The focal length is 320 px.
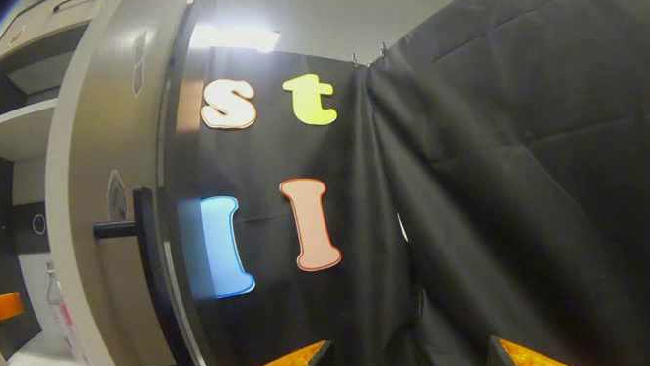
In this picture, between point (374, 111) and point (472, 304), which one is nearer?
point (472, 304)

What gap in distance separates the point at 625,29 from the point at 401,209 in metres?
0.898

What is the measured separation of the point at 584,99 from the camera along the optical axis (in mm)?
472

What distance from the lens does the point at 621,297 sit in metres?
0.365

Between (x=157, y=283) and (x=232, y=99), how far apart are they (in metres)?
0.837

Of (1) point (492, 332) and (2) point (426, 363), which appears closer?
(1) point (492, 332)

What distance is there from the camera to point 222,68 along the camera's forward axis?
3.446 feet

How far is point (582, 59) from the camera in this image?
46.5cm

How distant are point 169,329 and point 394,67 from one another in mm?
1177

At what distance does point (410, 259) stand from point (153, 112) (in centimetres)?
90.4

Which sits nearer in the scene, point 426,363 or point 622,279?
point 622,279

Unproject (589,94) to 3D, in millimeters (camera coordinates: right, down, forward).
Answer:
(524, -235, 459)

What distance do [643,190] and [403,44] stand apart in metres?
1.009

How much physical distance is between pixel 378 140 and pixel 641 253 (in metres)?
0.960

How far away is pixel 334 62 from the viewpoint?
4.351 feet

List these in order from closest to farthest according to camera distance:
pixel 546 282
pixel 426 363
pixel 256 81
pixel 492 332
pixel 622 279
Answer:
pixel 622 279
pixel 546 282
pixel 492 332
pixel 426 363
pixel 256 81

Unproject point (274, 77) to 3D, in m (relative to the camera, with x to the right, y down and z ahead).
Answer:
(-0.212, -0.455, 1.146)

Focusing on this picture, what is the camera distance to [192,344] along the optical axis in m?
0.312

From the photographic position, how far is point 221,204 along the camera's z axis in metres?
0.831

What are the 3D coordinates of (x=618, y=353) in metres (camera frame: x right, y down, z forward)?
(0.573, 0.396, 0.332)

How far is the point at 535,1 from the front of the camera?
22.11 inches

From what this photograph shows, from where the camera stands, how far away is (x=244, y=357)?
700 mm

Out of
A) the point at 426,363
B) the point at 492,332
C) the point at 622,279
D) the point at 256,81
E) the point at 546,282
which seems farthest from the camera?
the point at 256,81
